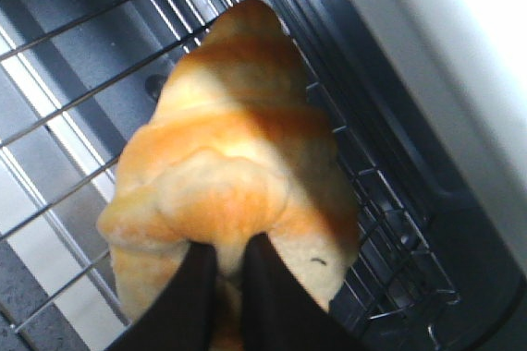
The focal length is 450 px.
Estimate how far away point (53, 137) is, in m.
0.182
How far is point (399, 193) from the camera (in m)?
0.301
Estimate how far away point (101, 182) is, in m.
0.187
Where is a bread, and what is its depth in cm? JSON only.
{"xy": [232, 160], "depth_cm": 11.3}
